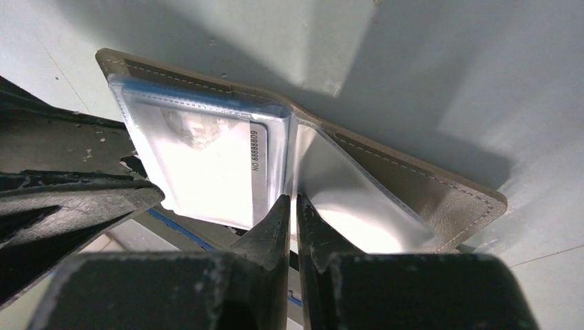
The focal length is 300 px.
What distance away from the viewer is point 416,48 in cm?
7.8

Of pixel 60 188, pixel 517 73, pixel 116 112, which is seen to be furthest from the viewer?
pixel 116 112

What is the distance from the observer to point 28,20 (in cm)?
15.4

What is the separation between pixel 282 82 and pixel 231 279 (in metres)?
0.085

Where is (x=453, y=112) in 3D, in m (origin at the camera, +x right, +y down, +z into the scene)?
(0.046, -0.016, 0.085)

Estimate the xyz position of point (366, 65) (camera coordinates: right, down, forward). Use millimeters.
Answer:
(21, -30, 88)

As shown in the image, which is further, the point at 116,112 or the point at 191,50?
the point at 116,112

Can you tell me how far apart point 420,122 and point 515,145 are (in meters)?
0.026

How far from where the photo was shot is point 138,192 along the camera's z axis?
0.388ft

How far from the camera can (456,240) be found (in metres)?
0.110

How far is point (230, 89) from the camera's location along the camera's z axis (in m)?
0.112

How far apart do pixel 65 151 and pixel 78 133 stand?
0.038 ft

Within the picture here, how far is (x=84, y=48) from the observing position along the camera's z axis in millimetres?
149

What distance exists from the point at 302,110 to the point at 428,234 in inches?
2.65

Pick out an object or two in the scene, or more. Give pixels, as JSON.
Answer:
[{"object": "clear sleeve", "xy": [344, 199]}]

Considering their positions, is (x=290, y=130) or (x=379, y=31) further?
(x=290, y=130)

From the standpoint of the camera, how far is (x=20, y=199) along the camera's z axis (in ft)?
0.301

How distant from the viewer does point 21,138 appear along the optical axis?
11.7 cm
